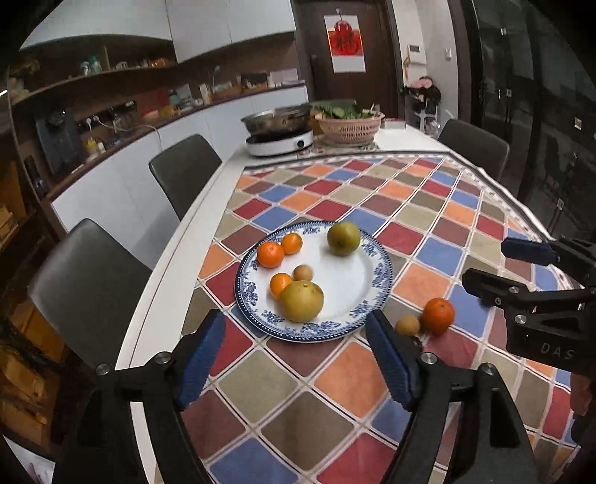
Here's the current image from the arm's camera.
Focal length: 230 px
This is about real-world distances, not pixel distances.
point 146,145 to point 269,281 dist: 1131 mm
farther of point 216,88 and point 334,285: point 216,88
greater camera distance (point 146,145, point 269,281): point 146,145
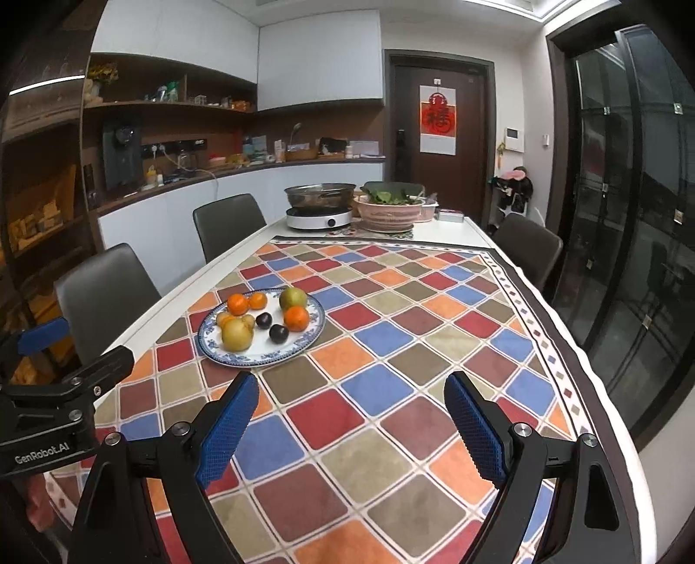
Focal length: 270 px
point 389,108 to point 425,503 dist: 2411 mm
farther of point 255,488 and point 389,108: point 389,108
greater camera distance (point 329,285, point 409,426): point 329,285
